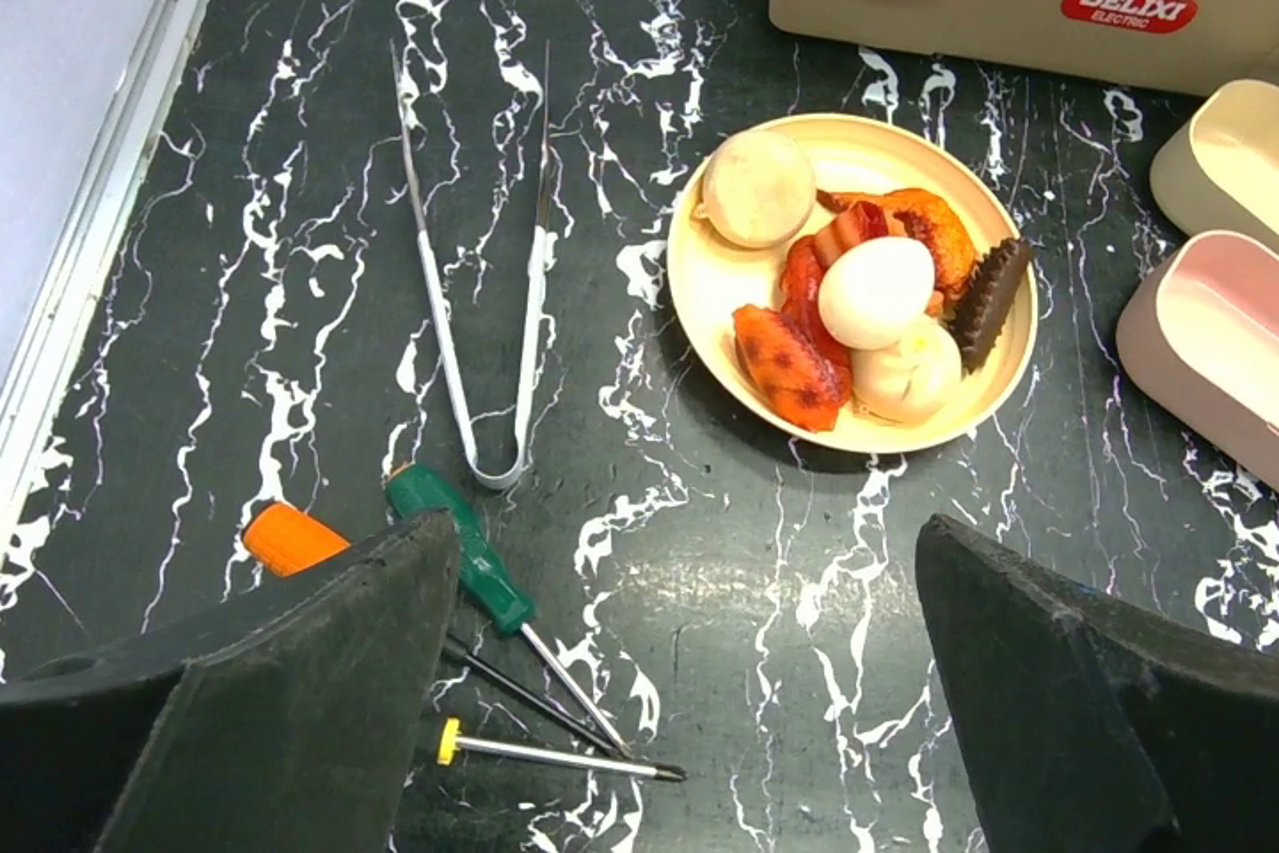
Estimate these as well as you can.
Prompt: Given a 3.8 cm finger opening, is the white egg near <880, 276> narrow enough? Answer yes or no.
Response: no

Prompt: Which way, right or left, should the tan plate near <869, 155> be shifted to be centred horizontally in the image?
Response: left

